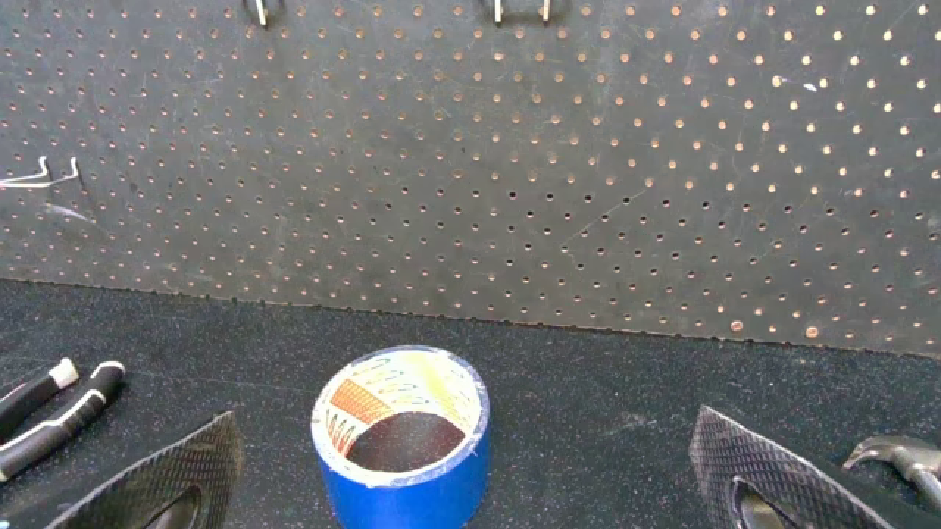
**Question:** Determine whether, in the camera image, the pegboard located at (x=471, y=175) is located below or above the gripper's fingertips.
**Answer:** above

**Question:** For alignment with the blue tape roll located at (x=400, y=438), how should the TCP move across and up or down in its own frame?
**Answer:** left: 0.043 m, down: 0.150 m

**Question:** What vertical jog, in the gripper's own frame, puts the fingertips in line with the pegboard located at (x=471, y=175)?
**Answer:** down: 0.027 m

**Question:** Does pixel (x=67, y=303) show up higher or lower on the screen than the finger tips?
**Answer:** higher

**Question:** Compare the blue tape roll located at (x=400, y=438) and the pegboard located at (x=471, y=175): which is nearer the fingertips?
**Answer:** the blue tape roll

